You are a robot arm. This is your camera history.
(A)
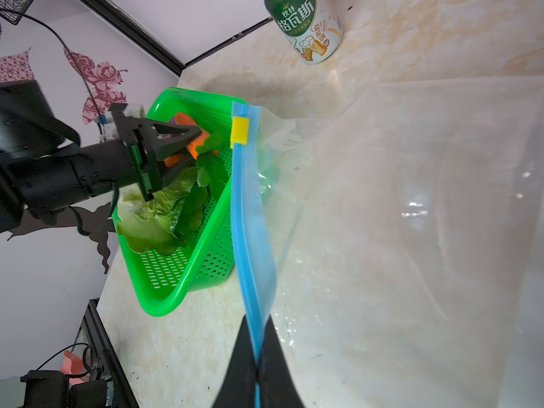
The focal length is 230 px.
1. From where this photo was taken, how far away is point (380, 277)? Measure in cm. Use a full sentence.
From the viewpoint of this photo, point (380, 277) is 21.7 centimetres away.
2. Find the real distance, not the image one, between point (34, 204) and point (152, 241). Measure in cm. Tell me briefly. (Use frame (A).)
Point (34, 204) and point (152, 241) are 14.9 centimetres apart.
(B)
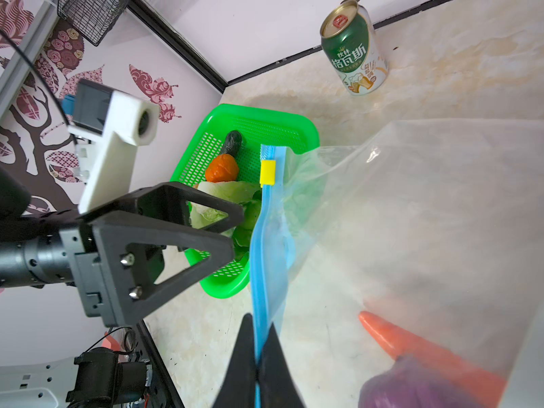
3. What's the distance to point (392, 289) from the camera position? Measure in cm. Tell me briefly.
The distance from the camera to point (392, 289) is 26.7 centimetres.
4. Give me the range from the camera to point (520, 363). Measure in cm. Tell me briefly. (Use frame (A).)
Judging by eye, point (520, 363) is 16.0 centimetres from the camera.
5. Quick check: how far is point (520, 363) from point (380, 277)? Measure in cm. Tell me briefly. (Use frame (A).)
Point (520, 363) and point (380, 277) are 8.7 centimetres apart.
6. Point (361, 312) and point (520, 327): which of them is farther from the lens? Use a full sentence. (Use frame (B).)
Between point (520, 327) and point (361, 312), the one that lies farther from the camera is point (361, 312).
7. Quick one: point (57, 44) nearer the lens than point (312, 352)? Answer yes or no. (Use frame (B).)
No.
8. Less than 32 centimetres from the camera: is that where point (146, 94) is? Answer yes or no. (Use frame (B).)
No.
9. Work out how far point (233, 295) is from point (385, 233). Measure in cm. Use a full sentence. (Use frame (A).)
Taking depth into account, point (233, 295) and point (385, 233) are 20.7 centimetres apart.
